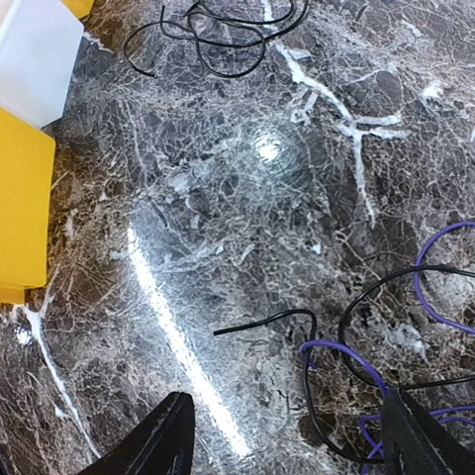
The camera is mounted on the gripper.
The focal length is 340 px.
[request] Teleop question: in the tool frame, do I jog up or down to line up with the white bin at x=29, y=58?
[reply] Up.
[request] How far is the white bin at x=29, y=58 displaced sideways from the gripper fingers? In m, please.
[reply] 0.171 metres left.
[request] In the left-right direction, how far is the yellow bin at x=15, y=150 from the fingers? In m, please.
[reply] 0.162 metres left.
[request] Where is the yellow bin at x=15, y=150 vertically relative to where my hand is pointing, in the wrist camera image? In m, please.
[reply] 0.068 metres up.
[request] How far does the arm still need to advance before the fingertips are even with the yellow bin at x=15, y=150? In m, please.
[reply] 0.097 metres.
